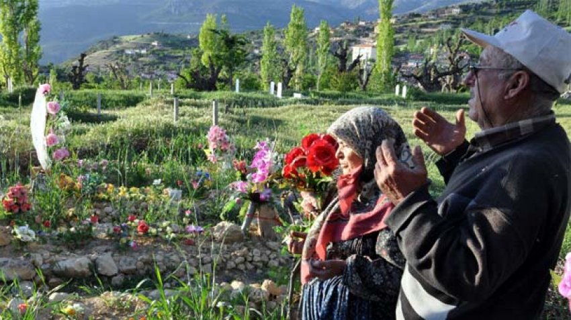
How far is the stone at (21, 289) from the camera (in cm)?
394.7
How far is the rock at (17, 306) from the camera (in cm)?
313.3
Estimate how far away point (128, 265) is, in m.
4.457
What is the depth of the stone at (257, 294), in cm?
355.5
